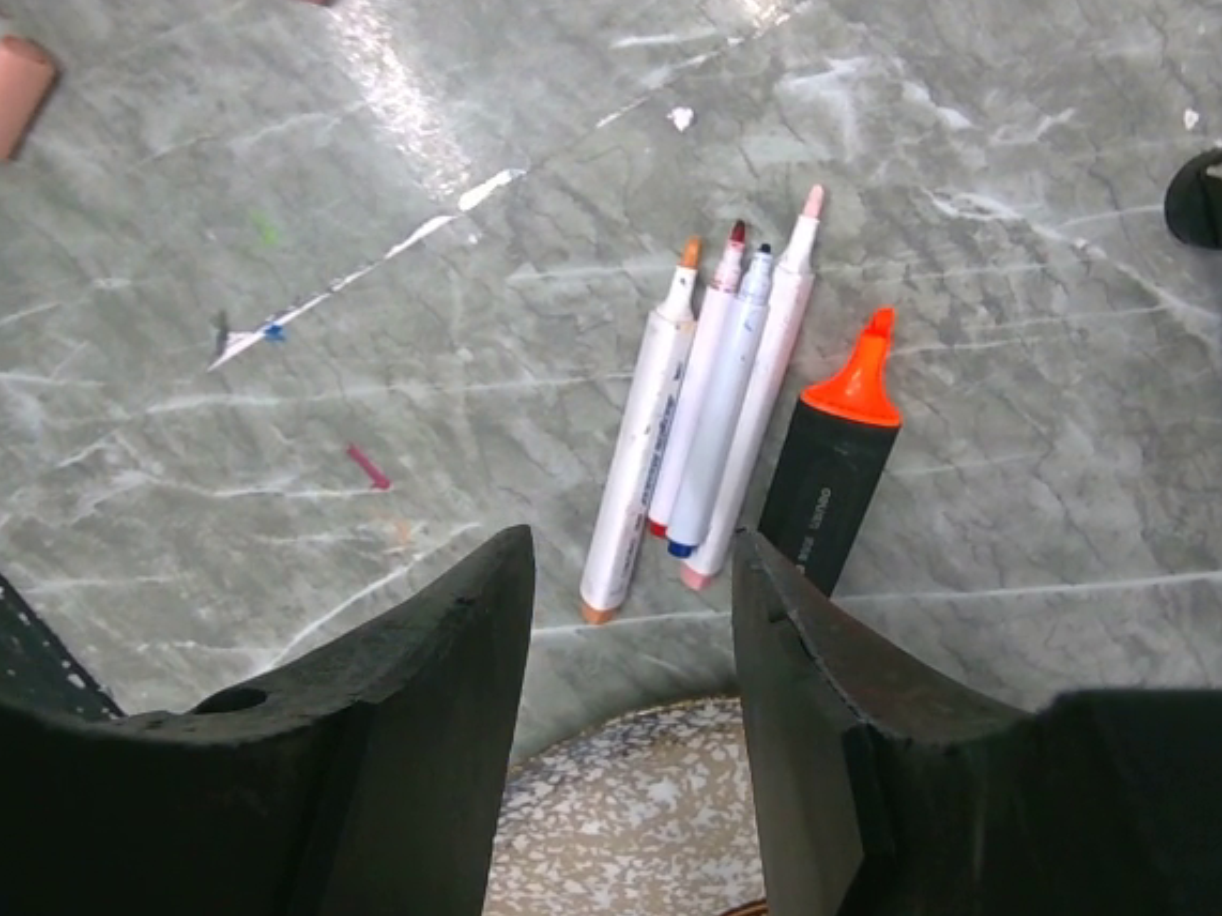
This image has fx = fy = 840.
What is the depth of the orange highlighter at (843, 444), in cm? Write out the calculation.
Actual size ≈ 2.6 cm
Opposite edges: (791, 424), (884, 461)
Apparent size = sqrt((884 - 791)^2 + (461 - 424)^2) = 100 px
Distance = focal length * actual size / apparent size = 840 * 2.6 / 100 = 21.8 cm
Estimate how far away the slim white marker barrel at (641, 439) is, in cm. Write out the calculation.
Actual size ≈ 11.1 cm
Opposite edges: (595, 623), (693, 240)
Apparent size = sqrt((693 - 595)^2 + (623 - 240)^2) = 395 px
Distance = focal length * actual size / apparent size = 840 * 11.1 / 395 = 23.6 cm
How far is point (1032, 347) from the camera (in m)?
0.219
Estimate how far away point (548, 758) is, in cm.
24.8
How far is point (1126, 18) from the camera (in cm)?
19.1
